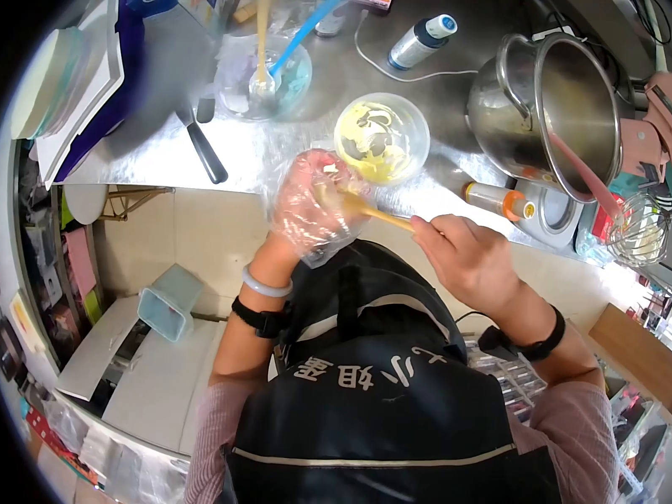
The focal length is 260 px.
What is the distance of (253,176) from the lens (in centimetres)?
36.6

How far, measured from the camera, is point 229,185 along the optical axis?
1.212ft

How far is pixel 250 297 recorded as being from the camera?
299 mm

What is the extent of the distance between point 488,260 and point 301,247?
174 mm

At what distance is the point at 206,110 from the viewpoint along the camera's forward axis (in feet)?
1.057

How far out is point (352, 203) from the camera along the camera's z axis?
272 millimetres

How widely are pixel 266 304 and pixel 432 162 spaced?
0.334m

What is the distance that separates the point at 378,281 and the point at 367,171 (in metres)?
0.176

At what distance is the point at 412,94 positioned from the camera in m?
0.350

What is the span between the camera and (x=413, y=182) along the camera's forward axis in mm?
398

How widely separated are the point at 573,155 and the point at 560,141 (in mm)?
31

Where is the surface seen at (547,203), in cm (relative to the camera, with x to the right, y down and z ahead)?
(43.7, -10.7, 40.0)

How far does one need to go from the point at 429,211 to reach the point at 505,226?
0.195m

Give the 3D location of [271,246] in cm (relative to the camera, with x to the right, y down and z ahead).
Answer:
(-7.4, -0.7, 28.9)

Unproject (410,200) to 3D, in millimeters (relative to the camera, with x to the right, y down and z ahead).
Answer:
(121, -86, 407)

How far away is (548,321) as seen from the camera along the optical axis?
0.203 m

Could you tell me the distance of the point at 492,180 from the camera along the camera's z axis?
411 mm

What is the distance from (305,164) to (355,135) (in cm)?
16.6
